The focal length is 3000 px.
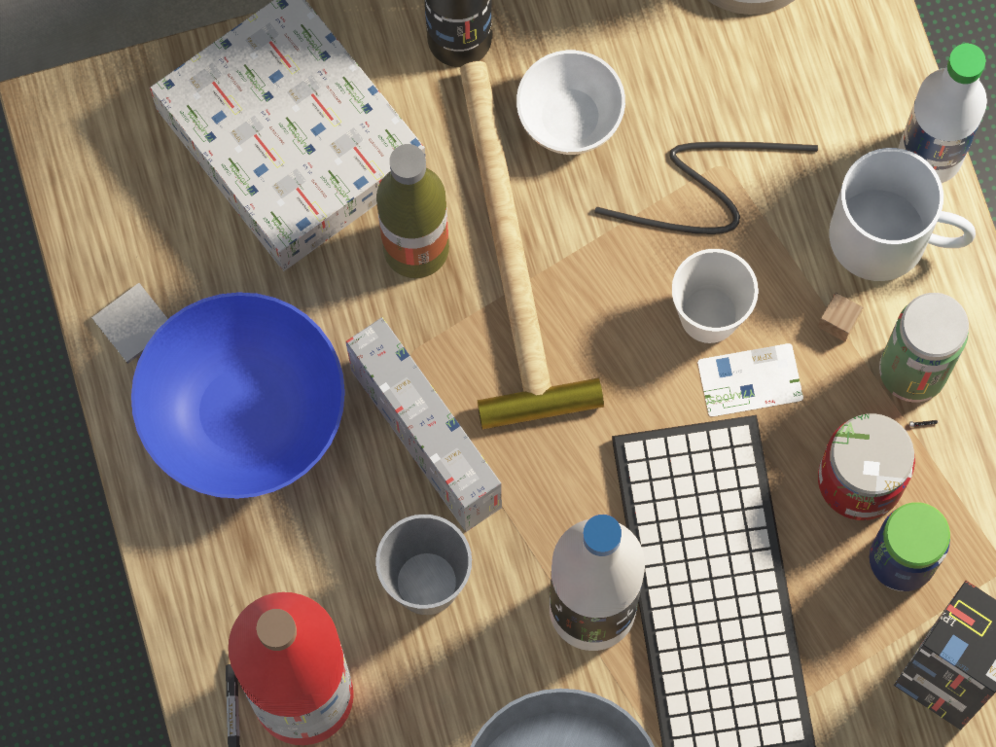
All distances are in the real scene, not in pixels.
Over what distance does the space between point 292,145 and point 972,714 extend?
0.779m

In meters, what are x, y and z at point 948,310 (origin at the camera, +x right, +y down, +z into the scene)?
(0.383, -0.053, 2.550)

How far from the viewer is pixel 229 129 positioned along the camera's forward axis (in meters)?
2.691

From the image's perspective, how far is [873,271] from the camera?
8.811 feet

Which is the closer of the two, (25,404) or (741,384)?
(741,384)

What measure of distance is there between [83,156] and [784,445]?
69.0 cm

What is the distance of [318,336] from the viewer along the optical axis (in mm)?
2642

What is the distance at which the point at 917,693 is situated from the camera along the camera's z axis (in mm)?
2582

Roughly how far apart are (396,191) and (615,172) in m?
0.280

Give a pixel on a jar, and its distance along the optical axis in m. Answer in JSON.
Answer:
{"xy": [866, 467], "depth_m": 2.565}

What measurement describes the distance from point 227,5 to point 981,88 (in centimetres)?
75.8

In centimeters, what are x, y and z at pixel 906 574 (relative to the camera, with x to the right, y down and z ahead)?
(34.8, 17.1, 256.1)

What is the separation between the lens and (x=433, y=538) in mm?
2603

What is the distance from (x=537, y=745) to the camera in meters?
2.594

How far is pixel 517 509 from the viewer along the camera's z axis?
2.654 meters

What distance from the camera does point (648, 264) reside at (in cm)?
271.5

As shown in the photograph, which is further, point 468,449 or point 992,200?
point 992,200
